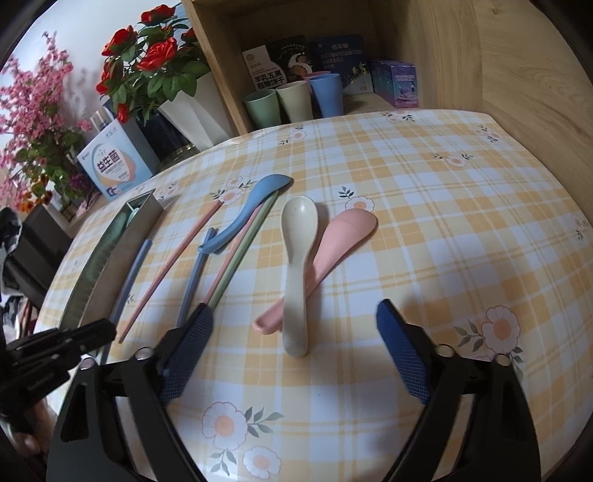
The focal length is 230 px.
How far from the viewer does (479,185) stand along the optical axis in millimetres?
198

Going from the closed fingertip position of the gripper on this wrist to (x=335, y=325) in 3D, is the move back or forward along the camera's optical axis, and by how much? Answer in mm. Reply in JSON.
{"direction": "forward", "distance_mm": 27}

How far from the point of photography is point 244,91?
427 mm

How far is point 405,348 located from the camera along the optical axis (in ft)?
0.253

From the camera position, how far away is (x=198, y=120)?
0.403m

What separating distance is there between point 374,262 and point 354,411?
11.6 cm

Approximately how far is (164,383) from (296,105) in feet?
1.678

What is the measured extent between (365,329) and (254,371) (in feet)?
0.281

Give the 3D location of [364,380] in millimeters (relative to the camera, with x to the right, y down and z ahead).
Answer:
(46, 87, 124)

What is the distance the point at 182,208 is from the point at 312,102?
367 mm

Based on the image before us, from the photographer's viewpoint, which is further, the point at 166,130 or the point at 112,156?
the point at 166,130

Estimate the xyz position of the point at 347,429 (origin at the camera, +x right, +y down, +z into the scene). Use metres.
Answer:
(0.034, 0.114, 0.105)

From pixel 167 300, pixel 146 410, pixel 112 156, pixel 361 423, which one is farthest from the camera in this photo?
pixel 112 156

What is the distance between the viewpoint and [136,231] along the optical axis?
11.45 inches

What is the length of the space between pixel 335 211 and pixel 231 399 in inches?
7.74

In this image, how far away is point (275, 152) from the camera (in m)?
0.362

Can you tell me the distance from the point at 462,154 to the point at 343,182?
0.629 ft

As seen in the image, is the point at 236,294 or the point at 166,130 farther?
the point at 166,130

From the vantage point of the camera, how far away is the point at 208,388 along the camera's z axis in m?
0.144

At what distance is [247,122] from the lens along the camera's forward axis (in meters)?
0.420

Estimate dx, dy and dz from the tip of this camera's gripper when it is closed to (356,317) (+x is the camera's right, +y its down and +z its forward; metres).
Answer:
(0.045, 0.015, 0.026)

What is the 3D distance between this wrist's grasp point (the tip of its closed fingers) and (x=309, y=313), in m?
0.043

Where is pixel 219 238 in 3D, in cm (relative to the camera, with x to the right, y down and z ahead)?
(-7.9, -0.9, 24.0)

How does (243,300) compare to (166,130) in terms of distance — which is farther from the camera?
(166,130)

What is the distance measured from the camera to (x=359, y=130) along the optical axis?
345 millimetres

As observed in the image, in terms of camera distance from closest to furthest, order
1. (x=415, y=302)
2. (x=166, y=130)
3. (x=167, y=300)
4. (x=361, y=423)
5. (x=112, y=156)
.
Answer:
(x=361, y=423) → (x=415, y=302) → (x=167, y=300) → (x=112, y=156) → (x=166, y=130)

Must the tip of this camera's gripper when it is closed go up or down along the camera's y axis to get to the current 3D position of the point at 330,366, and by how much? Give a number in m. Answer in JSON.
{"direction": "down", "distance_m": 0.044}
